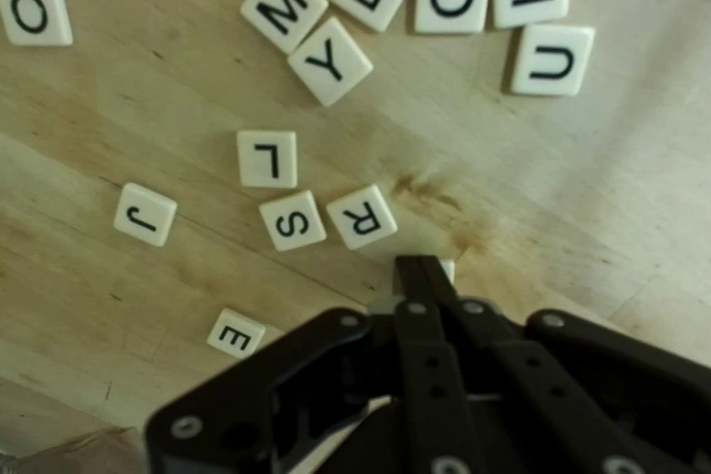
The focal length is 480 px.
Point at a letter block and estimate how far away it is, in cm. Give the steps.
Position in the image: (359, 212)
Endpoints: (337, 229), (387, 207)
Apparent size = √((387 − 337)² + (229 − 207)²) = 55 px
Physical size ≈ 1.9 cm
Depth = focal length × physical size / apparent size = 480 × 1.9 / 55 = 16.6 cm
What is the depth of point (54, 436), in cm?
23.5
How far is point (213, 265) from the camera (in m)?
0.182
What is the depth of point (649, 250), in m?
0.164
